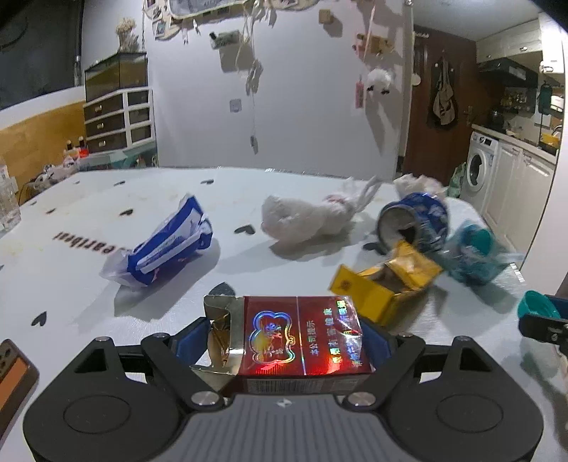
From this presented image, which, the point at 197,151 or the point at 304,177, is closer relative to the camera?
the point at 304,177

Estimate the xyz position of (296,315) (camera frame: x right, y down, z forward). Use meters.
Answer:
(0.006, 0.027, 0.129)

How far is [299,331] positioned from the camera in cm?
12.2

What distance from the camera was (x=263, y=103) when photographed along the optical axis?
93.6 centimetres

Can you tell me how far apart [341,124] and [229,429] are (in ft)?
3.407

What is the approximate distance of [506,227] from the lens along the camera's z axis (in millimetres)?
1506

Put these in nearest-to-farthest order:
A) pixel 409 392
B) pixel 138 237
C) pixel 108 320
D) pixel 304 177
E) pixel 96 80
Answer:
pixel 409 392 → pixel 108 320 → pixel 138 237 → pixel 304 177 → pixel 96 80

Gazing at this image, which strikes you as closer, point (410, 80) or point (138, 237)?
point (138, 237)

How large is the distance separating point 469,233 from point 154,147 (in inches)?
54.81

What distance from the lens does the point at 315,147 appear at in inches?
38.78

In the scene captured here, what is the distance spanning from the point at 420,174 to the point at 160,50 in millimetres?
2859

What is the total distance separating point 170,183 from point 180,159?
0.810m

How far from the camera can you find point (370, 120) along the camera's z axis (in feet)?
2.819

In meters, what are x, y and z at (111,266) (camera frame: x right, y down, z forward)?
(-0.155, 0.006, 0.204)

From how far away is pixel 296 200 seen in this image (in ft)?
0.901

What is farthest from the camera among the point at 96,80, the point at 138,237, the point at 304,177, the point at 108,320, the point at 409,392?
the point at 96,80

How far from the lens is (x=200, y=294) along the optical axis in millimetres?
239

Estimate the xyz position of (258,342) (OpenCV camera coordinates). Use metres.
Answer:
(-0.011, 0.038, 0.117)

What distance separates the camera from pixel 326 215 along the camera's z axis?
0.291m

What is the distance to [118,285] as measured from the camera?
9.68 inches

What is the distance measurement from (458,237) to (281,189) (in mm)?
305

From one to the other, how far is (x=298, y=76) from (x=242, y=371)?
1.044 metres
